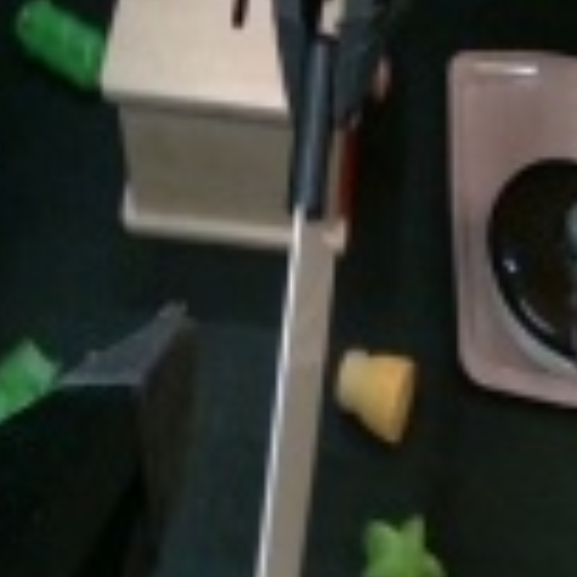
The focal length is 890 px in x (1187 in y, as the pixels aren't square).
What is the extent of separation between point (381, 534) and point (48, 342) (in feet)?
0.702

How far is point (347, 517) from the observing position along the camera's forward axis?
0.495 metres

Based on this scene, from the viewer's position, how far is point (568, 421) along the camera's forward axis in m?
0.517

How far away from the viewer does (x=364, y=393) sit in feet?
1.628

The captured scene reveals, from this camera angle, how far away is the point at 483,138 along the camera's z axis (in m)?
0.594

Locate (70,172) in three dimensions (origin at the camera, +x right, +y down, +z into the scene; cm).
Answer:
(-14.0, -5.7, 58.5)

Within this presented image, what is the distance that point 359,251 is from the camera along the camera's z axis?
56.2cm

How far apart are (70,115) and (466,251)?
0.888 ft

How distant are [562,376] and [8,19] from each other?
41.9cm

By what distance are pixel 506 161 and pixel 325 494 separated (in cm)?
21.4

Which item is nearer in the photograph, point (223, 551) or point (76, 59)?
point (223, 551)

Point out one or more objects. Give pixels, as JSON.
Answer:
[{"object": "cleaver", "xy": [302, 308]}]

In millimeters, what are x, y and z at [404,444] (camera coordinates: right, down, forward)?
(67, 66, 511)

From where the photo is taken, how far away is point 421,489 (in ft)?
1.644

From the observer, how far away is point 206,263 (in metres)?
0.559

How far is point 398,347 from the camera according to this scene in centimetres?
53.6
